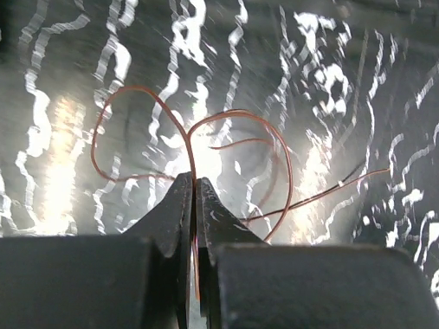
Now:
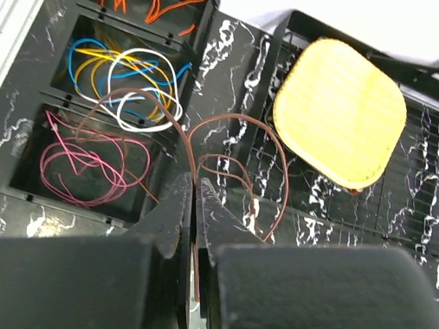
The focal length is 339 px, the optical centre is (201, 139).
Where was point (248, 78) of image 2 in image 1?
out of view
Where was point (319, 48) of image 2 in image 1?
out of view
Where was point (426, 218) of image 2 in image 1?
out of view
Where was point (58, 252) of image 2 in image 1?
on the gripper
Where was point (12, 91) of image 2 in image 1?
out of view
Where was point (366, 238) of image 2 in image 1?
[415, 43]
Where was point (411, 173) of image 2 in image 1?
out of view
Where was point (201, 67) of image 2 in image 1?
out of view
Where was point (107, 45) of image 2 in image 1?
out of view
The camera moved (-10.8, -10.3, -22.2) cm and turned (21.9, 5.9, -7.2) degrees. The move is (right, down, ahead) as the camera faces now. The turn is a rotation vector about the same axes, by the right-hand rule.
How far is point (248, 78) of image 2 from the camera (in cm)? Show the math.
Match in image 1: out of view, so can't triangulate
Depth by eye ≈ 54.7 cm
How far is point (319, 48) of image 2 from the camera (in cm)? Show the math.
Match in image 1: out of view, so can't triangulate
Depth by eye ≈ 51.7 cm
